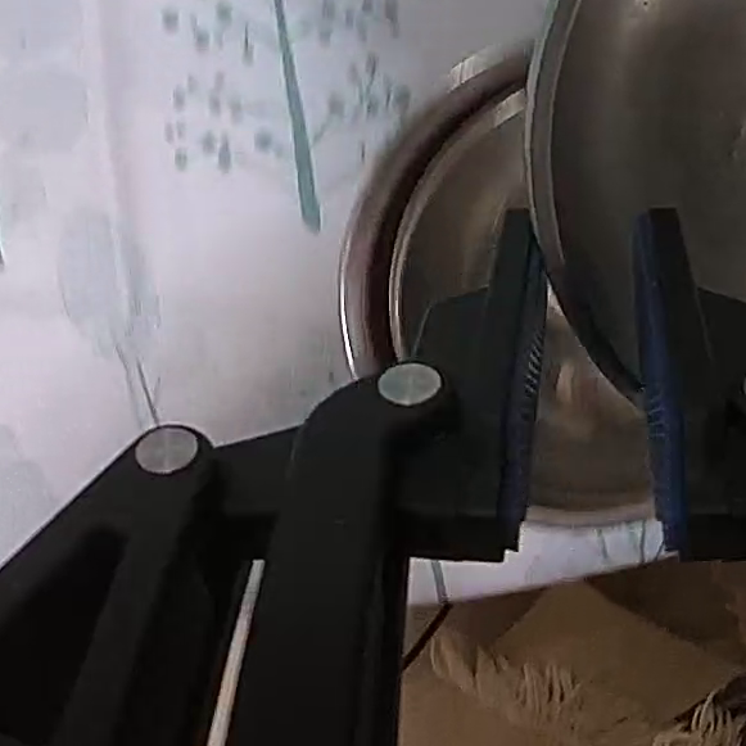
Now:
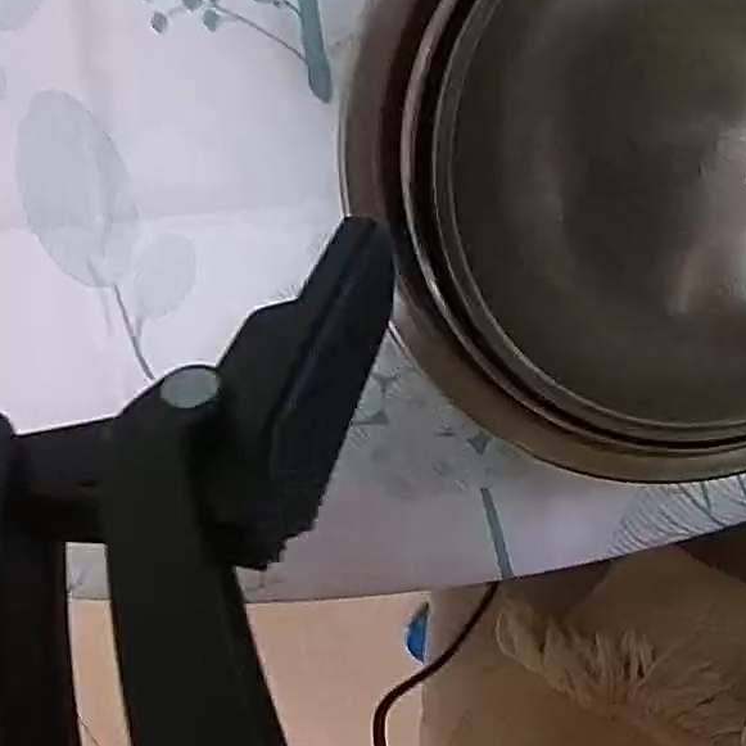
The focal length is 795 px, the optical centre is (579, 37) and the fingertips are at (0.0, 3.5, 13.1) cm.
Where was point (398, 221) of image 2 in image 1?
[382, 336]
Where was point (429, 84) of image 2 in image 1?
[413, 232]
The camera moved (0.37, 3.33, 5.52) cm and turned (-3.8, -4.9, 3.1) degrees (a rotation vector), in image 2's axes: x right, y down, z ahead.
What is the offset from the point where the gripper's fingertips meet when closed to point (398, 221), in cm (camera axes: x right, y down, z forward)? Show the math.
Same point in image 1: (382, 336)
Lens distortion: too large to triangulate
Depth by eye ≈ 13.8 cm
Right of the camera ≈ -3.3 cm
Down from the camera ≈ 3.3 cm
Offset = (right, down, depth) - fingertips = (-3.3, 3.3, 13.8) - (0.0, 3.5, 13.1) = (-3.3, -0.2, 0.7) cm
Between the fingers? maybe
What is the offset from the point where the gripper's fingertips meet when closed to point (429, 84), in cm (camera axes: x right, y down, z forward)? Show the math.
Same point in image 1: (413, 232)
Lens distortion: too large to triangulate
Depth by eye ≈ 13.8 cm
Right of the camera = (x - centre x) · depth / focal length = (429 - 579) · 13.8 / 795 = -2.6 cm
Down from the camera = (y - centre y) · depth / focal length = (84 - 37) · 13.8 / 795 = 0.8 cm
Offset = (right, down, depth) - fingertips = (-2.6, 0.8, 13.8) - (0.0, 3.5, 13.1) = (-2.6, -2.7, 0.7) cm
Between the fingers? no
